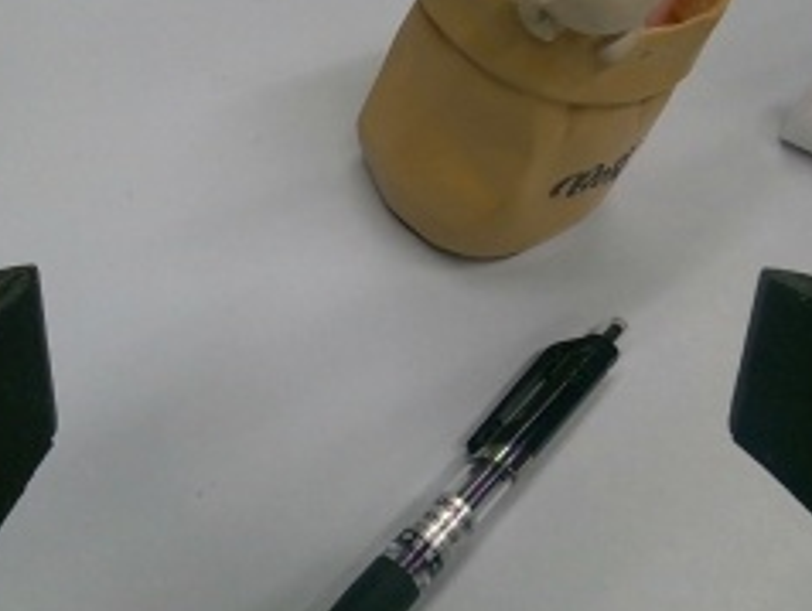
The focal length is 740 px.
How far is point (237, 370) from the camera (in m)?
0.184
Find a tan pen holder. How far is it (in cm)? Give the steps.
Pixel: (506, 121)
Edges: (409, 14), (643, 134)
Size in the image = √((643 − 409)² + (134 − 14)²) = 263 px
True size ≈ 6.8 cm
Depth = focal length × true size ÷ size in the image = 740 × 6.8 ÷ 263 = 19.1 cm
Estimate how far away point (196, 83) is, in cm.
24.4
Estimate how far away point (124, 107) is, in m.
0.232
